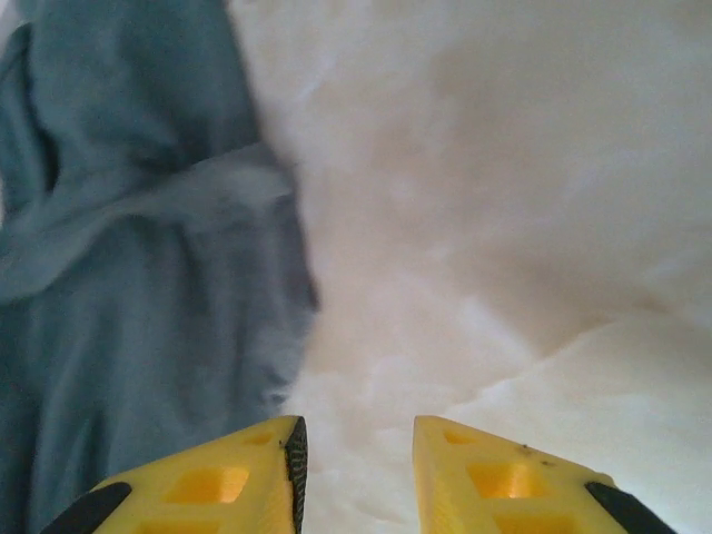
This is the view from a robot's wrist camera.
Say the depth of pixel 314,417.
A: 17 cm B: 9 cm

A

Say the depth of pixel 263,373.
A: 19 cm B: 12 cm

A

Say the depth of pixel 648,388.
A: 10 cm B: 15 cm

A

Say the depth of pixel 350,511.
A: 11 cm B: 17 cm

B

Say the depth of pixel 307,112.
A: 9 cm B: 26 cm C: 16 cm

C

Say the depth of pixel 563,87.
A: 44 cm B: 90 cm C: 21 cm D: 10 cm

D

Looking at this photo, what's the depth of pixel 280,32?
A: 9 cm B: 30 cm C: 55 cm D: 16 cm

D

